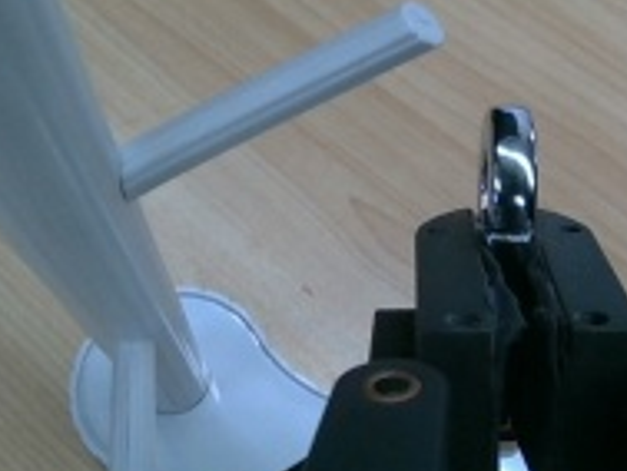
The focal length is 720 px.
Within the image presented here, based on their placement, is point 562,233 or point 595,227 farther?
point 595,227

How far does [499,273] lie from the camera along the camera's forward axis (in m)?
0.093

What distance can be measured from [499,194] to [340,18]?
0.221 metres

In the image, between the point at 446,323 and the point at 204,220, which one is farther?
the point at 204,220

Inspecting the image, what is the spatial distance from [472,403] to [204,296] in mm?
167

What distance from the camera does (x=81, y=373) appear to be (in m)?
0.226

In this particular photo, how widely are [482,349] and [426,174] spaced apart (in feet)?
0.651

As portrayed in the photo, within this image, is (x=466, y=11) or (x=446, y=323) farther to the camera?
(x=466, y=11)

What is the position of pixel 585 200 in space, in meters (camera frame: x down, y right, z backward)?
(-0.014, 0.105, -0.267)

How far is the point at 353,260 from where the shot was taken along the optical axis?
0.838 feet

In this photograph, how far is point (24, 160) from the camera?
98 millimetres

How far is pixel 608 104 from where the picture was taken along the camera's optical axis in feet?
0.937

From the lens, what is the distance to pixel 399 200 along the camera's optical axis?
0.265 m

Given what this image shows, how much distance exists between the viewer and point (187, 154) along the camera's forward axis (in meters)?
0.106

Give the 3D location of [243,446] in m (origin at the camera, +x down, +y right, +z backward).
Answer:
(0.062, -0.019, -0.219)

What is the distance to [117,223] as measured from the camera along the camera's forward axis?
0.388 feet

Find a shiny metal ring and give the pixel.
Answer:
[509,170]
